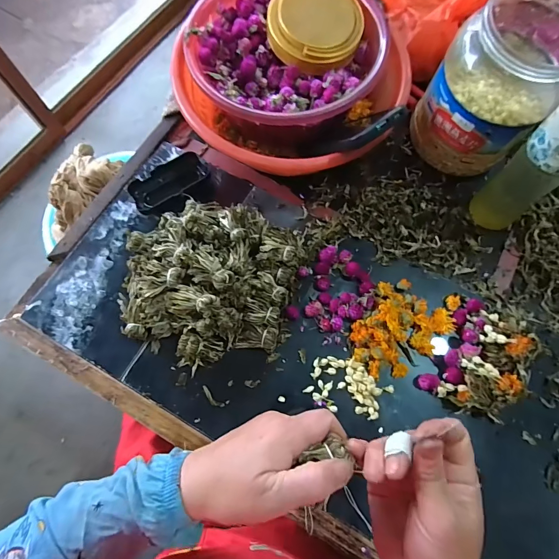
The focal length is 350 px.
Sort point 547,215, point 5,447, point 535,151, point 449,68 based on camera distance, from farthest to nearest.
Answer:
1. point 5,447
2. point 547,215
3. point 449,68
4. point 535,151

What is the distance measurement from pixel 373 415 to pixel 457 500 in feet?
0.52

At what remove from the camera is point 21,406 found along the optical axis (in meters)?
1.02

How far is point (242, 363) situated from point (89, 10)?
7.078ft

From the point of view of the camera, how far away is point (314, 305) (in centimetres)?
44.0

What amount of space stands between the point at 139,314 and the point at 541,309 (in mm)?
509

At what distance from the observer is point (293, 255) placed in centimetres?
42.8

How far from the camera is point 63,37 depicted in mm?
1690

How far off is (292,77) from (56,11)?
6.647ft

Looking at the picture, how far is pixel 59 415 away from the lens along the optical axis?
1004 mm

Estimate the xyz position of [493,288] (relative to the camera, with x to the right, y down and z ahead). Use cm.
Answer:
(28.2, 1.3, 45.9)

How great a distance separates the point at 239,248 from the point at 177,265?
7.6cm

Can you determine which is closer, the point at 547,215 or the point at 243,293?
the point at 243,293

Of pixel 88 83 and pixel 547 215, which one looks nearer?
pixel 547 215

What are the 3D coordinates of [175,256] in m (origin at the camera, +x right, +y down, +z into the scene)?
(-0.121, -0.027, 0.413)

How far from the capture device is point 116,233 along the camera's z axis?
1.586 feet

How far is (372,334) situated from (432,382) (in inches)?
3.40

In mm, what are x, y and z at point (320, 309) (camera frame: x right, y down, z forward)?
(53, 39, 445)

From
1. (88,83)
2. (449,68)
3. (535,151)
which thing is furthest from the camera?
(88,83)

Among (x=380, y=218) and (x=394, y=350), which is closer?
(x=394, y=350)

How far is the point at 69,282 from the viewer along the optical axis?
1.502ft

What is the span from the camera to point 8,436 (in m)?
1.00

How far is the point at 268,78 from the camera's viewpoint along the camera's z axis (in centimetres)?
46.1
